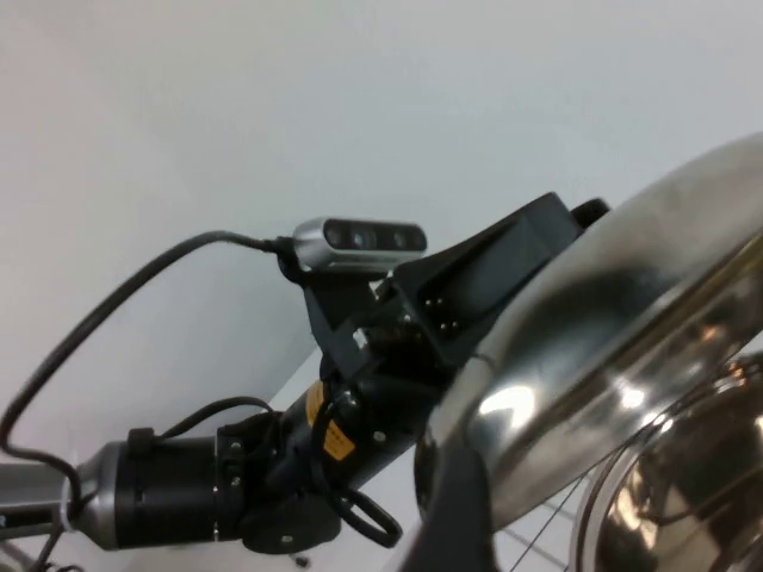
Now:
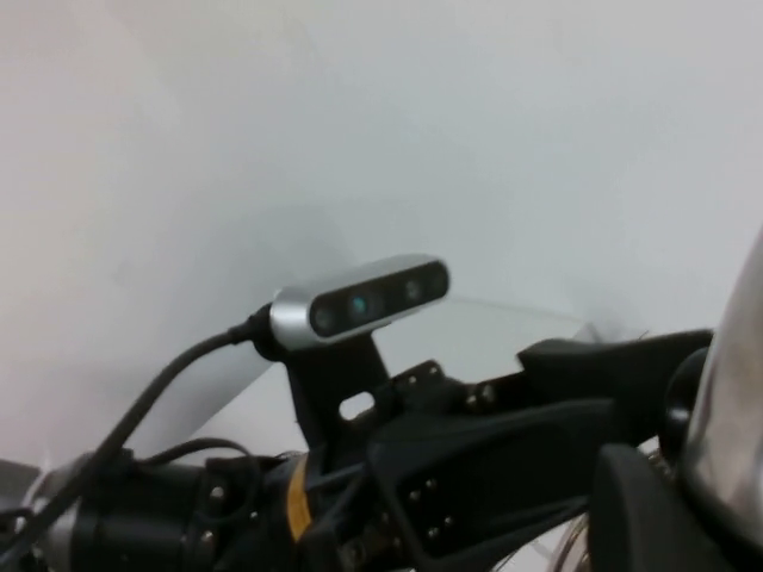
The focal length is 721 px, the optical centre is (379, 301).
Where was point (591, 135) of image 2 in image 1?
[549, 114]
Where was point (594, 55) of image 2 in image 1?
[539, 35]
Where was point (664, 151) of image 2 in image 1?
[621, 119]
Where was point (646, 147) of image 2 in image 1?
[603, 117]
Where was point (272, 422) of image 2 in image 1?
hidden
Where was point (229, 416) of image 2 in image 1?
hidden
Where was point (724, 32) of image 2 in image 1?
out of view
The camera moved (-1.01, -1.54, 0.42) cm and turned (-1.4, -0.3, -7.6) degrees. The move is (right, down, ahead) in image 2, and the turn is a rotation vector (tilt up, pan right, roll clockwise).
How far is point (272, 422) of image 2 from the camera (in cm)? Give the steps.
In image 1: hidden, so can't triangulate
Depth by eye ≈ 108.5 cm
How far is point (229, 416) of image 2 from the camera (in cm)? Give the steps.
In image 1: hidden, so can't triangulate
Depth by eye ≈ 119.2 cm
